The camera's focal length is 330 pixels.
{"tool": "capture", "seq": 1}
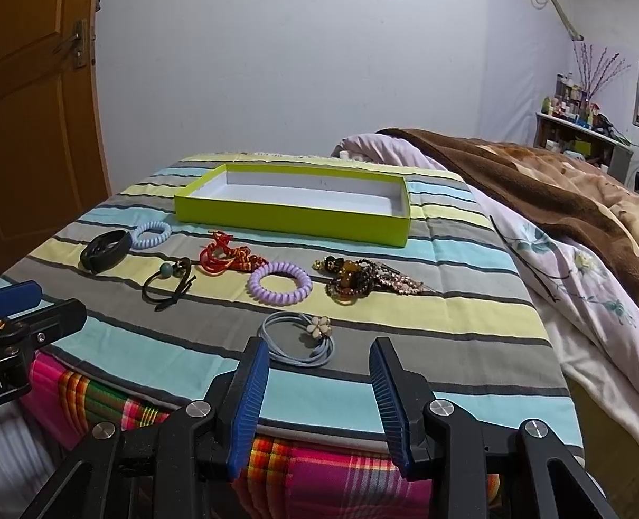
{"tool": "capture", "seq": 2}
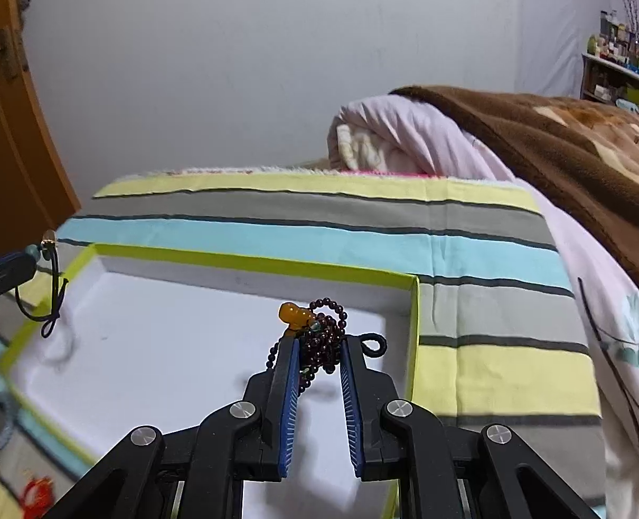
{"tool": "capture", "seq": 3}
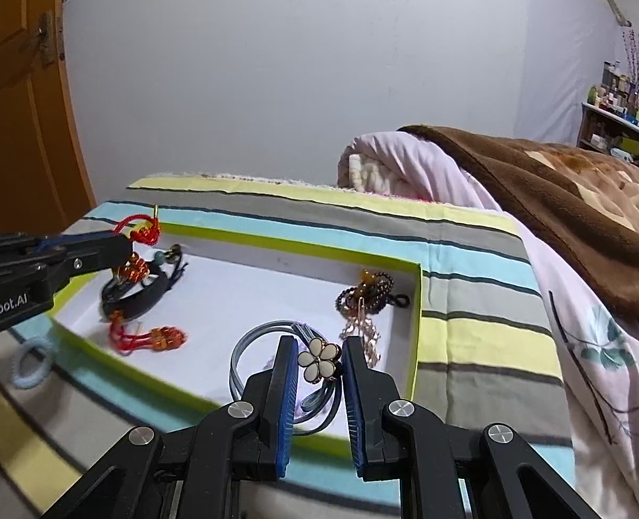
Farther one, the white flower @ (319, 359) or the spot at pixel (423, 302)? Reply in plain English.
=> The spot at pixel (423, 302) is further.
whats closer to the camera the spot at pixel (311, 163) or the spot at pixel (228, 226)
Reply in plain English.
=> It looks like the spot at pixel (228, 226) is nearer.
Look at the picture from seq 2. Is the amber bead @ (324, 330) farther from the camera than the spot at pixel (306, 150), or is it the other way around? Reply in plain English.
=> I'd go with the spot at pixel (306, 150).
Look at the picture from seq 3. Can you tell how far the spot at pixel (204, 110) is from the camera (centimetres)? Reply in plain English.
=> About 113.0 centimetres from the camera.
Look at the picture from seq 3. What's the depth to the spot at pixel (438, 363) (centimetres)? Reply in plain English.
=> Roughly 20.6 centimetres.
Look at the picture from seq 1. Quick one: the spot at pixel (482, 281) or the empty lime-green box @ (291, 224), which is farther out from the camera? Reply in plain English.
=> The empty lime-green box @ (291, 224) is the farther one.
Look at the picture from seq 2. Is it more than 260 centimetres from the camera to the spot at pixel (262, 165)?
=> no
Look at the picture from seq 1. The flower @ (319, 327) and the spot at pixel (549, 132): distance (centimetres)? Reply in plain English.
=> I'd say 263.3 centimetres.
